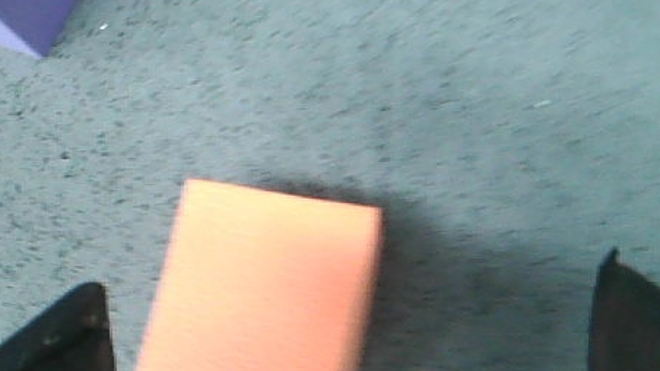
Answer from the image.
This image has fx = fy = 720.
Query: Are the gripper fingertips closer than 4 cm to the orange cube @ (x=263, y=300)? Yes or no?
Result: No
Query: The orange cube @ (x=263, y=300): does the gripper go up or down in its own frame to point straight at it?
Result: Down
